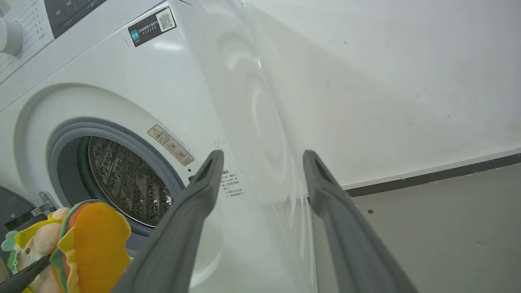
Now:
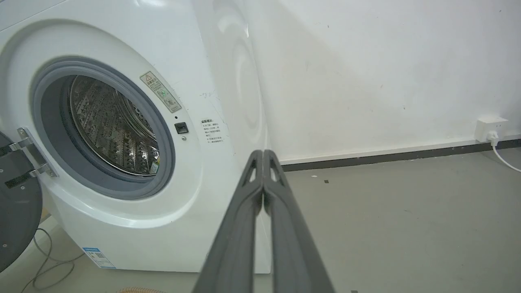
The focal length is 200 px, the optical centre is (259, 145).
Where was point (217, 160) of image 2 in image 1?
[239, 216]
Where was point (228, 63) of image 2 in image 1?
[241, 102]
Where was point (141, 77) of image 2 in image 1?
[148, 131]
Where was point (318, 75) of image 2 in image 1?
[341, 94]
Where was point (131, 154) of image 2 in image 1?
[155, 201]
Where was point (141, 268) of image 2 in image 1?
out of view
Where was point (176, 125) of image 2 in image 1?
[191, 178]
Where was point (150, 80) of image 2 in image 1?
[158, 134]
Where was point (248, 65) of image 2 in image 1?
[265, 97]
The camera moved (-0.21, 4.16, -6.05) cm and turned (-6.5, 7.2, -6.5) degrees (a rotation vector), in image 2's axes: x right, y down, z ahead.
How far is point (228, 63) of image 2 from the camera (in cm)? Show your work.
Match in image 1: (241, 102)
Lens distortion: small
Without the rotation = (241, 102) rotated by (6.5, -7.2, 6.5) degrees = (221, 73)
Parallax in y = 73 − 63 = 10 px
Pixels from centre = 73 − 145 = -72 px
Depth = (focal length × move down − pixels from centre × move ahead) ÷ parallax = (200 × 4.16 − (-72) × (-6.05)) ÷ 10 = (832 − 435.6) ÷ 10 = 396.4 ÷ 10 = 39.6 cm
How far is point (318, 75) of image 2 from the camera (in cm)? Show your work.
Match in image 1: (341, 94)
Lens distortion: small
Without the rotation = (341, 94) rotated by (6.5, -7.2, 6.5) degrees = (321, 80)
Parallax in y = 80 − 75 = 5 px, too small to triangulate
Depth ≈ 78.3 cm
